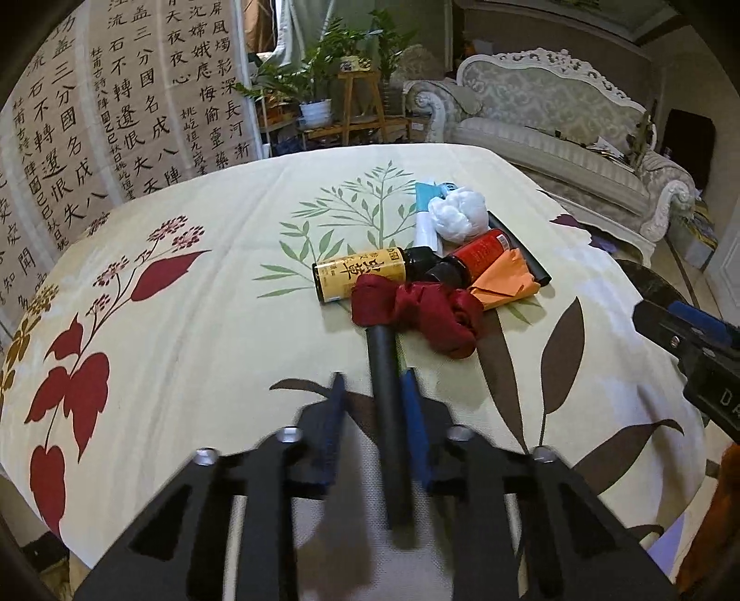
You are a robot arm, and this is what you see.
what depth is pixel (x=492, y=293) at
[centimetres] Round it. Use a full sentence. The depth of pixel (x=492, y=293) is 15 cm.
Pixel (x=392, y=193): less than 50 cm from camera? Yes
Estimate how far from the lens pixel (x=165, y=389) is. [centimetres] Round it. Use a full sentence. The range from the camera to pixel (x=165, y=389) is 12 cm.
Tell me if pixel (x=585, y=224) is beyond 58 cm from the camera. Yes
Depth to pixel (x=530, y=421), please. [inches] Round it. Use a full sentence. Along the camera's viewing axis, pixel (x=530, y=421) is 4 in out.
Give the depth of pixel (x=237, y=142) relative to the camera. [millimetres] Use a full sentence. The camera is separated from pixel (x=237, y=142) by 906 mm.
